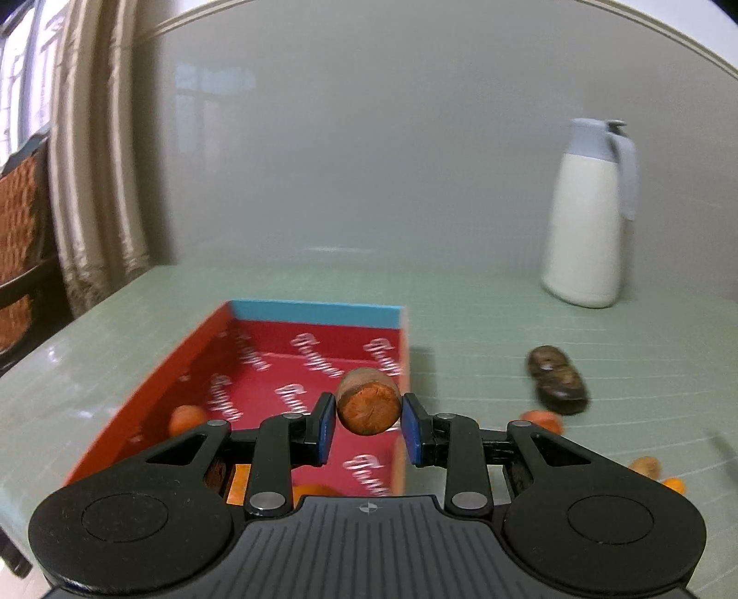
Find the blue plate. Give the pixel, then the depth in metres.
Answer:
I'd need a view that shows the blue plate, and this one doesn't.
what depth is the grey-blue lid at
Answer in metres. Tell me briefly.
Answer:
Roughly 0.35 m from the viewpoint.
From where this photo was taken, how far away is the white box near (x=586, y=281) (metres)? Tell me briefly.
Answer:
I can't find the white box in this picture.
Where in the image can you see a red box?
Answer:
(x=152, y=392)
